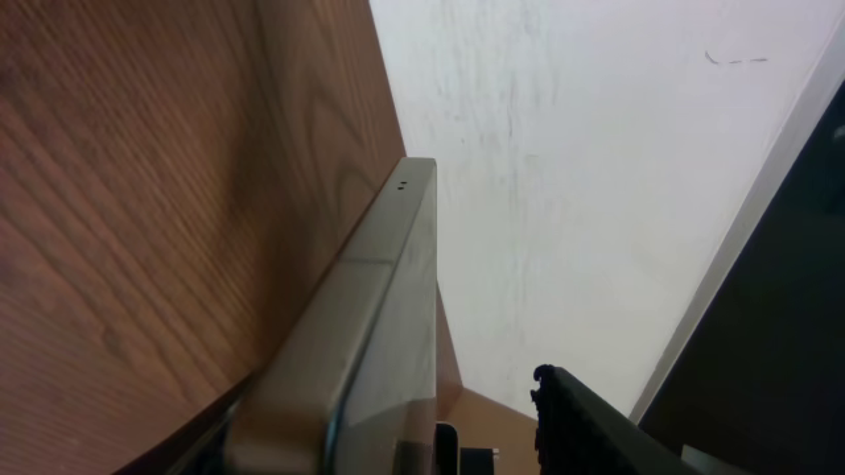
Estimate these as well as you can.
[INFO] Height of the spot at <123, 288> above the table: 0.0 in
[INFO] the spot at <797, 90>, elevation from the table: 13.9 in
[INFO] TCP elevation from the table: 10.0 in
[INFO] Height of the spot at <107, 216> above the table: 0.0 in
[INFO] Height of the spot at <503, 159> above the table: 5.1 in
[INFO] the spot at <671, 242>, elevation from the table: 12.4 in
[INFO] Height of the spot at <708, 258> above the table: 13.9 in
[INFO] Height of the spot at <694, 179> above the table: 12.4 in
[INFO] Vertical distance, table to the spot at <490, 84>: 4.7 in
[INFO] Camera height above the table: 11.3 in
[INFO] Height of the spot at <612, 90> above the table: 9.1 in
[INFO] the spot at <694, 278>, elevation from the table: 13.8 in
